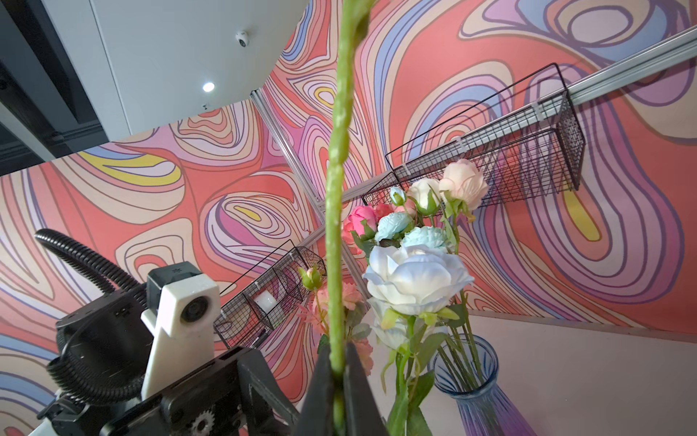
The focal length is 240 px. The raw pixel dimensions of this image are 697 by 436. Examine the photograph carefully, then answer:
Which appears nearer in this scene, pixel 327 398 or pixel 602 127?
pixel 327 398

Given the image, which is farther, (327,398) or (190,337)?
(190,337)

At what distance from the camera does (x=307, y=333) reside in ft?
3.052

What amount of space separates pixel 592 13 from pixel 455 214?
1.133 ft

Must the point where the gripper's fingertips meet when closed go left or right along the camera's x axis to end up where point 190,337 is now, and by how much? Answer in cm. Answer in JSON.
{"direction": "left", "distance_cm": 10.7}

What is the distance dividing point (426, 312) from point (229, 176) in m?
0.837

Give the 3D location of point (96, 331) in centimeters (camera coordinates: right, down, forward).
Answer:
(-18.8, 8.5, 19.3)

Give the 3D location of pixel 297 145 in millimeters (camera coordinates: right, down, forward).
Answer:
(-148, -267, 966)

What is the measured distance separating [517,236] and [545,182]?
136 mm

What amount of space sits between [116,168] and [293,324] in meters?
0.719

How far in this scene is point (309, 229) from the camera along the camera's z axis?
1.008 metres

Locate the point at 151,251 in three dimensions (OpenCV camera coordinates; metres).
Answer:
(-0.531, 0.093, 0.711)

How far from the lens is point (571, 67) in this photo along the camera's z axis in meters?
0.399

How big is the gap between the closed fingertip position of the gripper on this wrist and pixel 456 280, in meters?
0.141

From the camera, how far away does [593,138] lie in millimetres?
419

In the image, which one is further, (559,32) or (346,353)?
(559,32)

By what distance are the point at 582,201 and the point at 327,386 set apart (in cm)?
62.5

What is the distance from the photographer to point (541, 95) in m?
0.440

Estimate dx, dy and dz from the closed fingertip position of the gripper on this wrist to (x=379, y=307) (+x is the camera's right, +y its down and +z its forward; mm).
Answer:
(42, 25, 125)

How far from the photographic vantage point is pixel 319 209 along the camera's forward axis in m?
1.025

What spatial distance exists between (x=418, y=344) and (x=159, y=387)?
0.209 m

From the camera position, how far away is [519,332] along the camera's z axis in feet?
1.947

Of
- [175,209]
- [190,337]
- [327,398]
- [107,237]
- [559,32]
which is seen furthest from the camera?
[175,209]

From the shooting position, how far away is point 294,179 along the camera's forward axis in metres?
1.009

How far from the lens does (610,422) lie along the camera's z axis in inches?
15.26

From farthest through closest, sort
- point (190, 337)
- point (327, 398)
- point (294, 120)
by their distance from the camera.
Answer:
1. point (294, 120)
2. point (190, 337)
3. point (327, 398)

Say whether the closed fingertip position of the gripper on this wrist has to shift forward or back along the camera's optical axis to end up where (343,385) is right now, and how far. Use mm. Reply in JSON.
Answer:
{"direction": "back", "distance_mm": 21}
